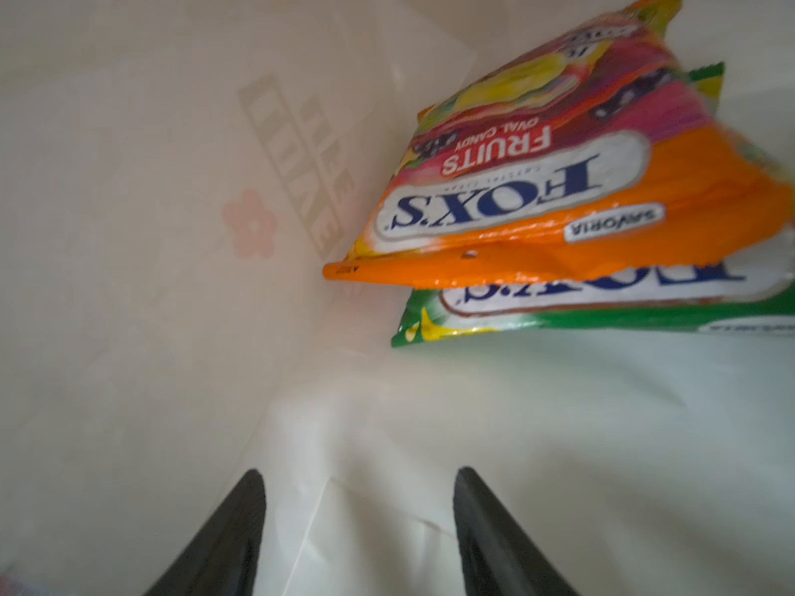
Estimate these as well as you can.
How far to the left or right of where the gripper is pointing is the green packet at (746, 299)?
About 4.2 inches to the right.
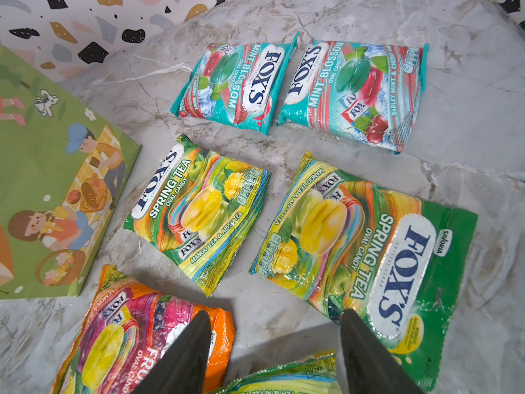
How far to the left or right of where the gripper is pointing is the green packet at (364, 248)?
About 3.0 inches to the right.
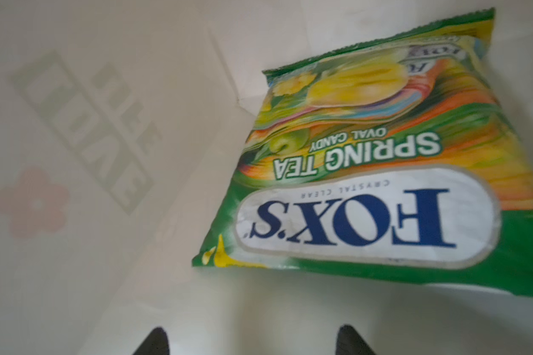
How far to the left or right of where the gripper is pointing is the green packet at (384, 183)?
About 2.2 inches to the right.
